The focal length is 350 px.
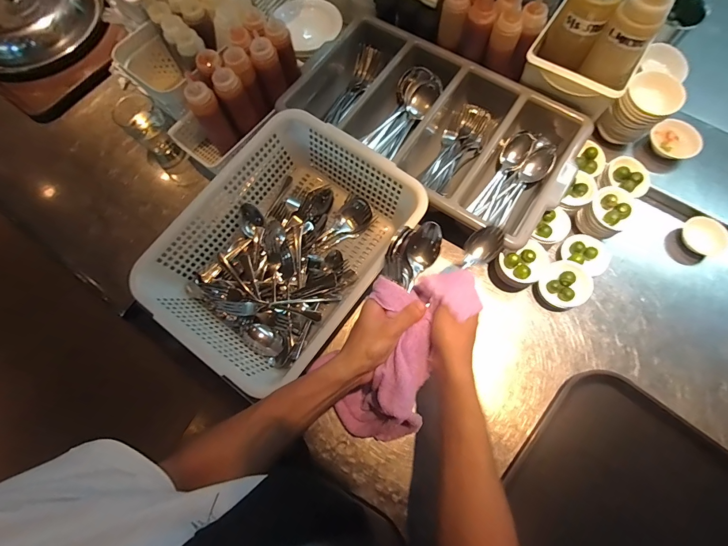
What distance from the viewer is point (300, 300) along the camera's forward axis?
0.59 metres

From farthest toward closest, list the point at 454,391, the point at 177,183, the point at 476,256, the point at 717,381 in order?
the point at 177,183 → the point at 717,381 → the point at 476,256 → the point at 454,391

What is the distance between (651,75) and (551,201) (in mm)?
272

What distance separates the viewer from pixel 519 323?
60.0 cm

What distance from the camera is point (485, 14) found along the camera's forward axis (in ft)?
1.98

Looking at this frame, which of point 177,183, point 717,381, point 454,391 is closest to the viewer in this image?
point 454,391

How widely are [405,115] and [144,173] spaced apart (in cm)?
53.5

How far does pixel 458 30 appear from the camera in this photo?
0.65 m

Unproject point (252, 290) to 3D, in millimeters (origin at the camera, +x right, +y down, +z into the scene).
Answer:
(-190, 30, 603)

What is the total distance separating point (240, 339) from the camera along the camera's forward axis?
57.1 centimetres

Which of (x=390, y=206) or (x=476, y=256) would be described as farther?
(x=390, y=206)

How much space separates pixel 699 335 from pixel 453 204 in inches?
18.04

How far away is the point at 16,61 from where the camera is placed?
2.666 feet

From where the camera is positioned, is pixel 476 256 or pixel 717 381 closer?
pixel 476 256

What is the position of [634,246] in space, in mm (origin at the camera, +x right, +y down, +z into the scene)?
(486, -48, 637)

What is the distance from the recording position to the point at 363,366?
16.57 inches

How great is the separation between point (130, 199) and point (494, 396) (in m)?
0.76

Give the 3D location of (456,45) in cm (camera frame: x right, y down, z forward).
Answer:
(17.3, -42.7, 66.4)

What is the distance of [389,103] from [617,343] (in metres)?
0.60

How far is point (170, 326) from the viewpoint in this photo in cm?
49.7

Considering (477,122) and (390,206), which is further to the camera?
(477,122)

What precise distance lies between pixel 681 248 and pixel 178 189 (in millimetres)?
948

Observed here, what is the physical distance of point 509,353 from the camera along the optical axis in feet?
1.94
